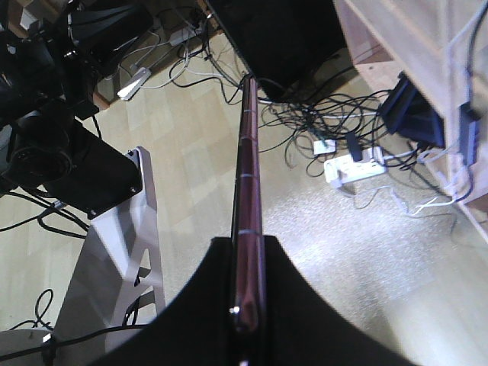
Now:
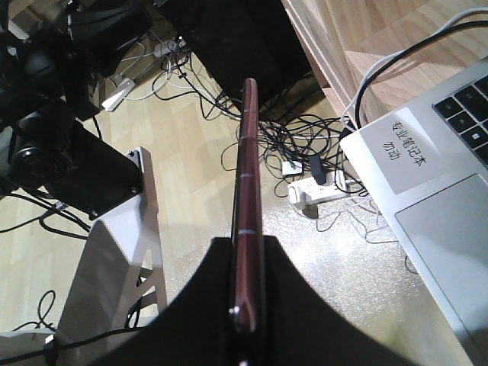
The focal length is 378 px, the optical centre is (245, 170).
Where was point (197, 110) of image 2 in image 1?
[218, 96]
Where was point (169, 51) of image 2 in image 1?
[186, 39]
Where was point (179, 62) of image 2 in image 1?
[196, 50]
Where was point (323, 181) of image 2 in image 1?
[360, 158]
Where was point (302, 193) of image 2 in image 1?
[337, 171]
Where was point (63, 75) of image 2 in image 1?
moved
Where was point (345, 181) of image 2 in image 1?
[383, 157]
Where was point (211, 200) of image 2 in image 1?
hidden
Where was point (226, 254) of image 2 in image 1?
on the gripper
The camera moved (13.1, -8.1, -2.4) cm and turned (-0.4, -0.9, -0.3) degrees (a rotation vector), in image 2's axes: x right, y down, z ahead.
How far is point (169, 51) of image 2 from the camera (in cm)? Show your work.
In image 1: (186, 39)
Lens distortion: small
Without the rotation = (186, 39) rotated by (0.4, 0.9, 0.3) degrees = (193, 36)
Disparity in x = 193 - 169 = 24 px
Pixels from centre = 193 - 245 = -52 px
Depth = (focal length · move right - pixels from centre · move ahead) / disparity = (378 · 13.1 - (-52) · (-2.4)) / 24 = (4951.8 - 124.8) / 24 = 4827 / 24 = 201.1 cm
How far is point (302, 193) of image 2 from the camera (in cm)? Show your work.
In image 1: (337, 171)
Lens distortion: small
Without the rotation = (337, 171) rotated by (0.4, 0.9, 0.3) degrees = (343, 169)
Disparity in x = 343 - 302 = 41 px
Pixels from centre = 343 - 245 = 98 px
Depth = (focal length · move right - pixels from centre · move ahead) / disparity = (378 · 13.1 - 98 · (-2.4)) / 41 = (4951.8 - (-235.2)) / 41 = 5187 / 41 = 126.5 cm
